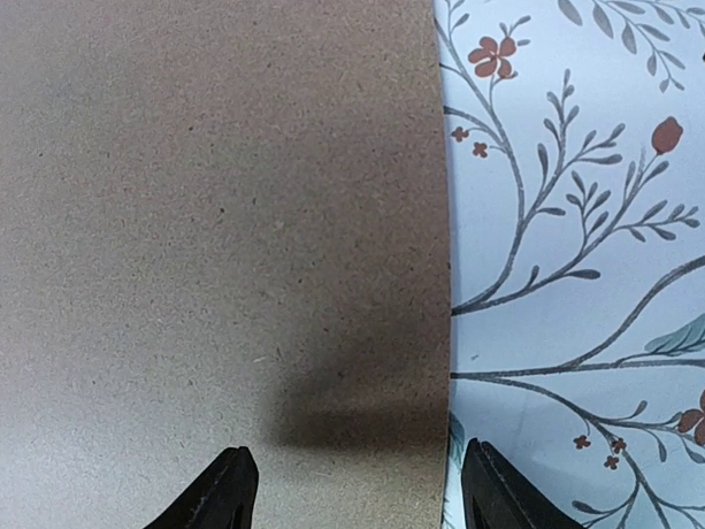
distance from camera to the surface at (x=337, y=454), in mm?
Roughly 107mm from the viewpoint.
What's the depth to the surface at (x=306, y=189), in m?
It's roughly 0.108m from the lens.
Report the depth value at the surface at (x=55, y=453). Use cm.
That's 13.4cm.
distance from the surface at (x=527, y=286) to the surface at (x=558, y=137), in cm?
They're about 3.7cm apart.
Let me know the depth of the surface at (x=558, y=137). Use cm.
The surface at (x=558, y=137) sits about 8.1cm away.
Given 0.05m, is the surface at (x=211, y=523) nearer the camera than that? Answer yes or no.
no
